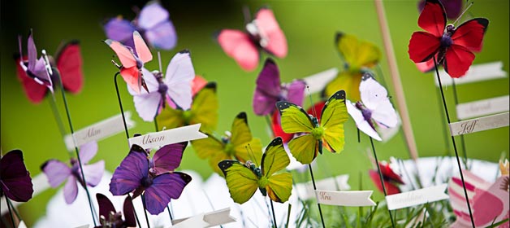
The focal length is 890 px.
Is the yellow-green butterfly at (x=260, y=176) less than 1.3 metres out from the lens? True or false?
true
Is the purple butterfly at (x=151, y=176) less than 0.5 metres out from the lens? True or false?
false
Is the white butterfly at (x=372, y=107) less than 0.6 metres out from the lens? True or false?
false
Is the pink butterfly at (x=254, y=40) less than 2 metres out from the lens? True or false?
true
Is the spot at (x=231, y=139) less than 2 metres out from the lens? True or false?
true
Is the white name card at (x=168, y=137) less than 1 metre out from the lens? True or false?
true
